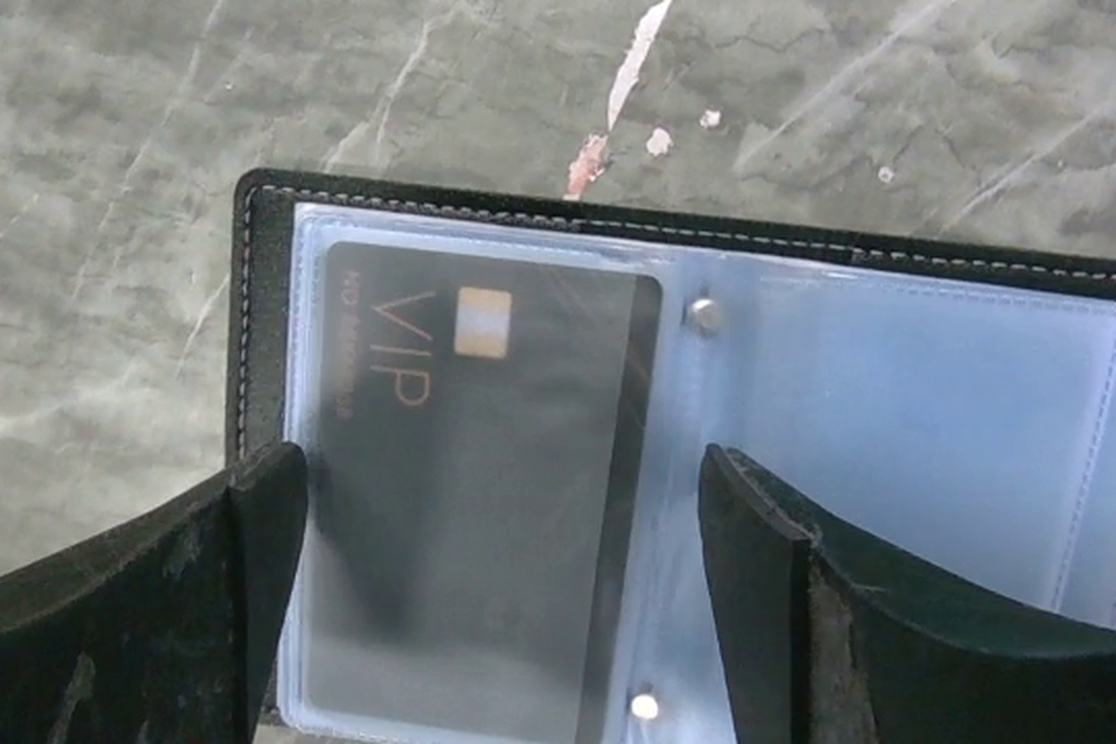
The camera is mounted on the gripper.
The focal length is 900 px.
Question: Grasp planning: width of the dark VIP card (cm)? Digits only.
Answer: 5.6

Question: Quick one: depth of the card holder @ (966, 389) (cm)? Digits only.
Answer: 14.1

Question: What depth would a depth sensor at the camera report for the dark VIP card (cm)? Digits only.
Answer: 15.0

